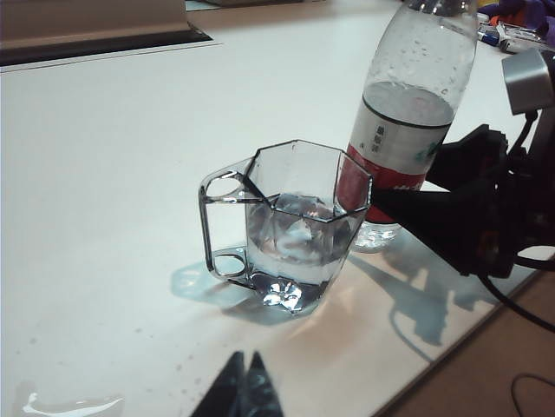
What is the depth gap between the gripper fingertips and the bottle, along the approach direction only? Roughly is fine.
0.19m

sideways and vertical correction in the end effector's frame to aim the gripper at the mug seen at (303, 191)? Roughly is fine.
right by 0.02m / down by 0.05m

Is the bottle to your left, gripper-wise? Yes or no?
no

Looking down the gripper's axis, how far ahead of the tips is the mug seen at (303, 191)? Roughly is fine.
0.19m

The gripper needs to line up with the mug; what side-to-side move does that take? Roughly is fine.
right by 0.02m

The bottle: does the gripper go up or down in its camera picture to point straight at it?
up

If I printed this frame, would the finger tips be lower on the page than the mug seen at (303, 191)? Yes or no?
yes

